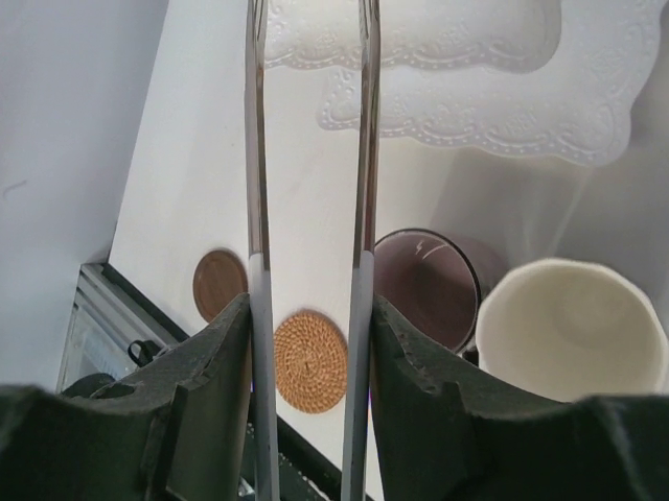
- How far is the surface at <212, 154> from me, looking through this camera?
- about 533 mm
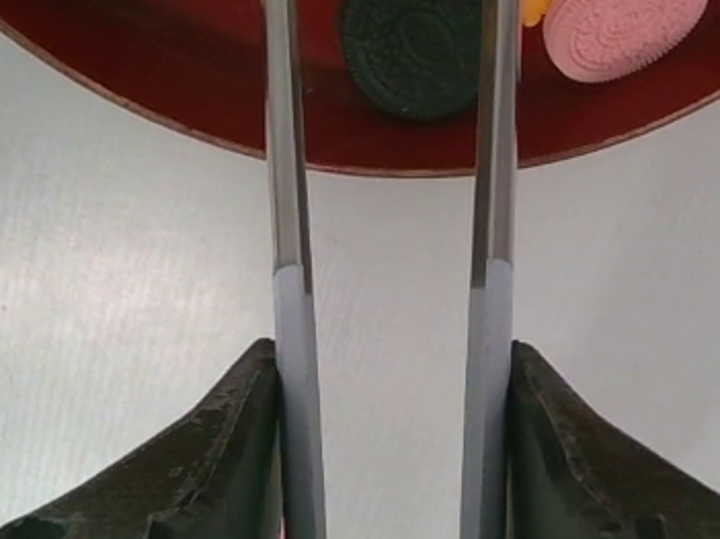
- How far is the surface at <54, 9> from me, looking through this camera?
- about 220 mm
